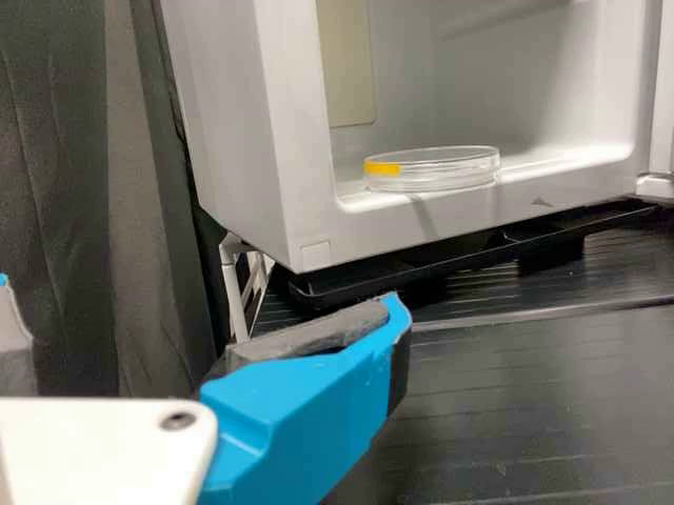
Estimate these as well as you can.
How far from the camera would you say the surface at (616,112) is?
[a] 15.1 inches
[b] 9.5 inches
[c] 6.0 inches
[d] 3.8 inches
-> a
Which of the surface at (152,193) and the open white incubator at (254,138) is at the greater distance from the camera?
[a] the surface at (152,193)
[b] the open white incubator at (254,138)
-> a
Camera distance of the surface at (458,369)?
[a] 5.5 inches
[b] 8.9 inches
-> b
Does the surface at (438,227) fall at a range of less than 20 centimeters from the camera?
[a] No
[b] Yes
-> a
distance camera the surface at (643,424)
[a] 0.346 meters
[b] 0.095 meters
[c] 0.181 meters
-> c
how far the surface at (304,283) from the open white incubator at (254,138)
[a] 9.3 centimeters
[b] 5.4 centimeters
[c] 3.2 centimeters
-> a
